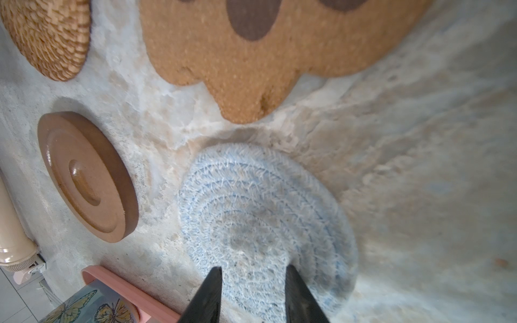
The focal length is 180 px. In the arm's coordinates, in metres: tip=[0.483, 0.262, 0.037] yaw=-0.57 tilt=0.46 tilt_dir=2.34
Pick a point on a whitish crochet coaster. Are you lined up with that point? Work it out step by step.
Whitish crochet coaster: pixel (262, 219)
Where the gripper would land: (254, 264)
Gap right in the image ≈ 0.004 m
Gap up in the image ≈ 0.029 m
Image right, in the arm's axes = (cos(yaw), sin(yaw)) = (cos(-0.57), sin(-0.57)) = (0.842, -0.540)
Image up, in the arm's axes = (-sin(yaw), cos(yaw)) = (0.540, 0.842)
Move = gap right · image right + gap up · image up = 0.004 · (0.842, -0.540) + 0.029 · (0.540, 0.842) = (0.019, 0.022) m
Goal = tip + move = (0.483, 0.262) + (0.019, 0.022) = (0.502, 0.284) m
Distance to move = √(0.019² + 0.022²) = 0.029 m
Lined up (within 0.02 m)? 0.029 ≥ 0.02, so no
